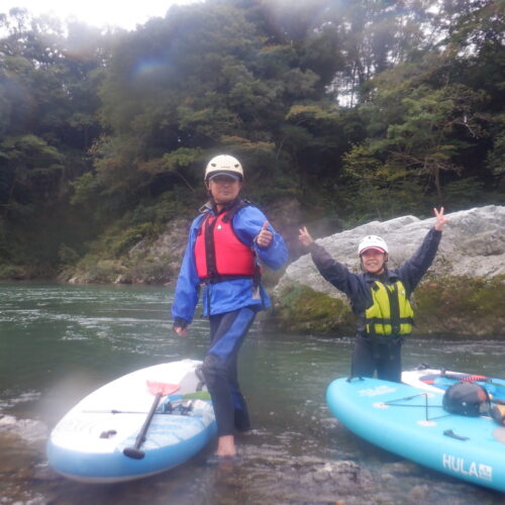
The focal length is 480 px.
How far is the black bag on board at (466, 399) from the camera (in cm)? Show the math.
Edges: (442, 400), (490, 400)
Actual size ~ 27.6 cm
Size in the image = 490 - 442 = 48 px
Distance = focal length * actual size / size in the image = 480 * 27.6 / 48 = 276.0 cm
